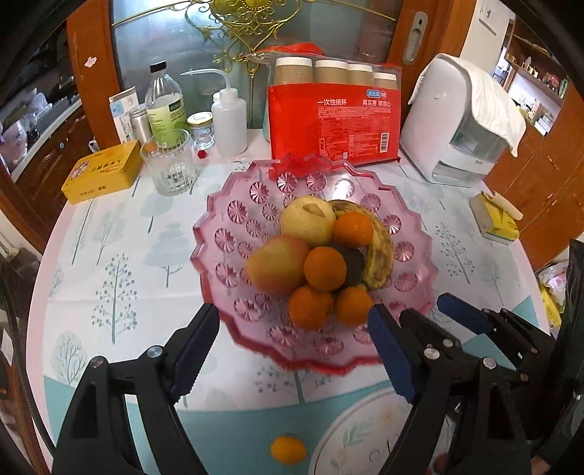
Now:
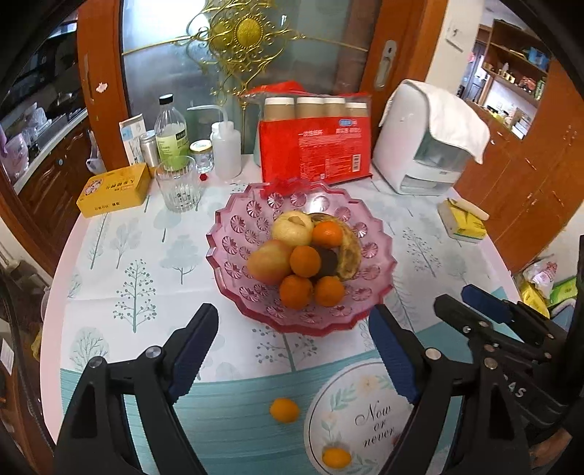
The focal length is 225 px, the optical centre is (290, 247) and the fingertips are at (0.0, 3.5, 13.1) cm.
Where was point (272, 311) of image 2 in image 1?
[278, 334]
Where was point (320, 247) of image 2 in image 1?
[343, 246]
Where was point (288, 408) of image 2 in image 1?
[293, 448]
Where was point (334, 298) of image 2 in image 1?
[359, 314]
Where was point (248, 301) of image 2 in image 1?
[244, 321]
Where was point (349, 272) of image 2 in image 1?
[379, 280]
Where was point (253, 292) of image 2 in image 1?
[252, 306]
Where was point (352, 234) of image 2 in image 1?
[383, 229]
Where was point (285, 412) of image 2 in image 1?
[289, 453]
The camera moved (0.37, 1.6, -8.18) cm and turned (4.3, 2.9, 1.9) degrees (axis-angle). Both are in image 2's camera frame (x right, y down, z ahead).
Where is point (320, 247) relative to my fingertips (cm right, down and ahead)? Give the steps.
Match in image 1: (343, 246)
Lens distortion: small
Corrected for the turn = (343, 246) rotated by (-4.3, -2.9, -1.9) degrees = (331, 261)
Disparity in y = 261 - 247 = 14 px
Pixels from centre = 261 - 247 = 14 px
Depth = (focal length * move down - pixels from centre * move ahead) / disparity = (225 * 1.6 - 14 * (-8.18)) / 14 = (360 - (-114.52)) / 14 = 474.52 / 14 = 33.9 cm
Right of the camera = (x - centre x) * depth / focal length = (320 - 290) * 33.9 / 225 = 4.5 cm
Down from the camera = (y - centre y) * depth / focal length = (247 - 247) * 33.9 / 225 = 0.0 cm
Offset = (right, down, depth) - fingertips = (4.5, 0.0, 33.9) - (0.0, 3.5, 13.1) = (4.5, -3.5, 20.8) cm
Between the fingers? no
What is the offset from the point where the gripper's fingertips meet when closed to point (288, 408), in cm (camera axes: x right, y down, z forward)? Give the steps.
Match in image 1: (293, 448)
Lens distortion: too large to triangulate
Depth ≈ 21.5 cm
Right of the camera ≈ -0.2 cm
Down from the camera ≈ 18.8 cm
Offset = (right, down, depth) - fingertips = (-0.2, 18.8, 21.5) - (0.0, 3.5, 13.1) = (-0.2, 15.3, 8.4) cm
Between the fingers? no
